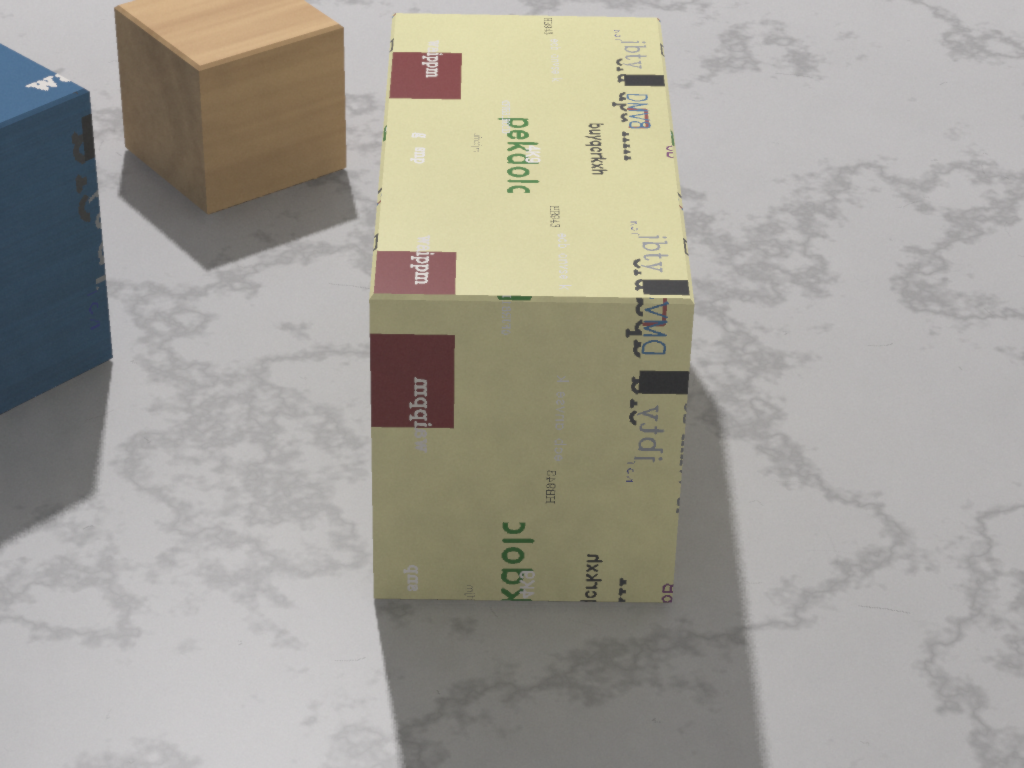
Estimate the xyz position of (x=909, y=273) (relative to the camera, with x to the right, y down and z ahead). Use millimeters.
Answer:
(98, -27, 599)

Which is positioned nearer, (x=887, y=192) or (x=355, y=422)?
(x=355, y=422)

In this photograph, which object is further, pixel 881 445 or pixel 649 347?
pixel 881 445

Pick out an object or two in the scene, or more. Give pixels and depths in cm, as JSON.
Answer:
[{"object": "box", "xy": [528, 313], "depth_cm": 45.3}]

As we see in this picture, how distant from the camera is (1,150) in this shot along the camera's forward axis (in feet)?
1.673

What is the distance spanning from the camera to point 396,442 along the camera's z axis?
46.9 centimetres

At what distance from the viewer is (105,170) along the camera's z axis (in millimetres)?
633

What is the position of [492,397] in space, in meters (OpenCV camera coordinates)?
(-0.004, 0.003, 0.463)

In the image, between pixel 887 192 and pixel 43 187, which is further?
pixel 887 192

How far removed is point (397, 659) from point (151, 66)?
0.660 ft

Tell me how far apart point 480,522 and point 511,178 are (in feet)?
0.226

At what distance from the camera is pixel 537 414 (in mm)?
466

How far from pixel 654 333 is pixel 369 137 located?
21.3cm

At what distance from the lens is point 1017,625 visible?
19.29 inches

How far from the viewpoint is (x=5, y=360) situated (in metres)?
0.536

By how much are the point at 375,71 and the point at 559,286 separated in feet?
0.793

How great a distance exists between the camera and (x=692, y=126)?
25.94 inches

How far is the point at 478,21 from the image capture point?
54.4 centimetres
